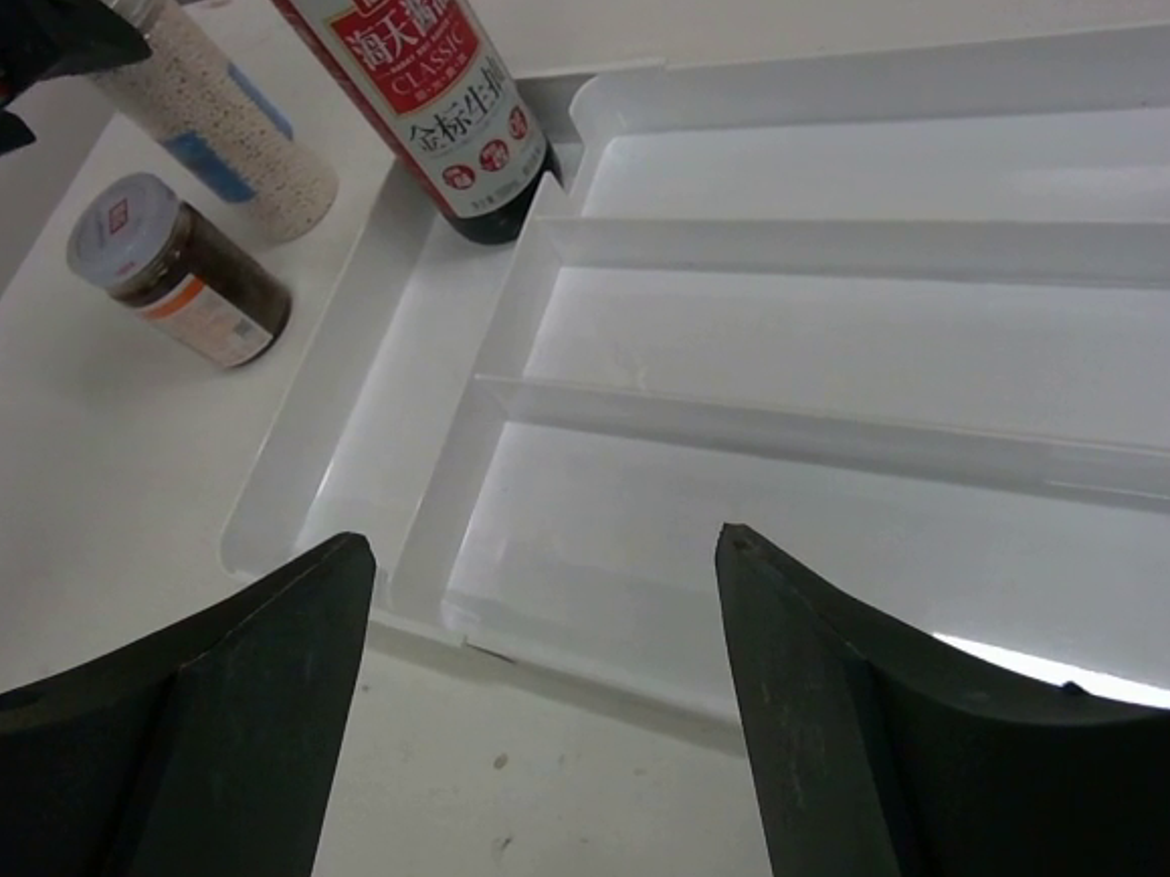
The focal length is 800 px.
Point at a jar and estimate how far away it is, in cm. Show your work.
Pixel: (142, 245)
Opposite edges: (145, 319), (216, 231)
Size in the image = sqrt((216 - 145)^2 + (319 - 231)^2) = 113 px
Actual size ≈ 5.7 cm
Distance = focal length * actual size / size in the image = 800 * 5.7 / 113 = 40.4 cm
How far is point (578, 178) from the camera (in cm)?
38.2
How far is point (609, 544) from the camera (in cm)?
30.6
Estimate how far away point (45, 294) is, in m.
0.57
